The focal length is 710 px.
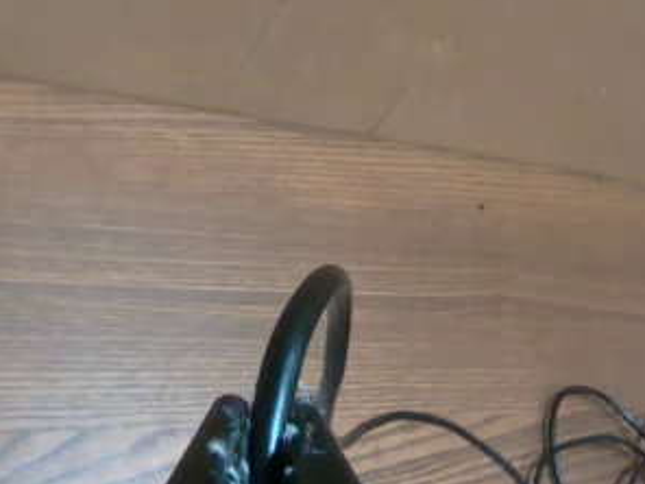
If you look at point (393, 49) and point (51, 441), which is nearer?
point (51, 441)

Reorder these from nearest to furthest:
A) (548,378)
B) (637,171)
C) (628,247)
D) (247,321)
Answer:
1. (247,321)
2. (548,378)
3. (628,247)
4. (637,171)

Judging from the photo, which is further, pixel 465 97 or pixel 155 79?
pixel 465 97

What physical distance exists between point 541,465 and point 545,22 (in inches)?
13.50

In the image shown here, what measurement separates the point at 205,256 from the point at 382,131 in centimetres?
23.5

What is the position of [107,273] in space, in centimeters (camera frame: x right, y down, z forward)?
(-13.9, 2.0, 45.3)

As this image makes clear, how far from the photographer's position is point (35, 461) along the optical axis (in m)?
0.378

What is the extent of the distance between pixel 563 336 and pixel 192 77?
0.384 metres

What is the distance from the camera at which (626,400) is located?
2.067 feet

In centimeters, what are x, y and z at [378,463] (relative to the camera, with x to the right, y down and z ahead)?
(3.5, 14.4, 47.9)

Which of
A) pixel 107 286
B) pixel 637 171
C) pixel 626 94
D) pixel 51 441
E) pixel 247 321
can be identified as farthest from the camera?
pixel 637 171

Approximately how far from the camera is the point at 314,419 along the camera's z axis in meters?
0.088

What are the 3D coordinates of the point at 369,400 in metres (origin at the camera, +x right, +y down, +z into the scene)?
(0.031, 0.108, 0.502)

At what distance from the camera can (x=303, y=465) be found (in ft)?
0.246

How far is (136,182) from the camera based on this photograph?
50.2cm

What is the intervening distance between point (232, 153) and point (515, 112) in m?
0.281

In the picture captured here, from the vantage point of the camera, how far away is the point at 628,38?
0.612 meters

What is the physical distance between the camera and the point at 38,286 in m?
0.426

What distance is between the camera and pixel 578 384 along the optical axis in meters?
0.610

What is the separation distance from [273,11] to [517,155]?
0.341 meters

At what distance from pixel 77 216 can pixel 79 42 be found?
0.415 ft

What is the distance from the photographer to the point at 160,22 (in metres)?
0.485

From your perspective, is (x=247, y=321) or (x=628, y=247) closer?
(x=247, y=321)
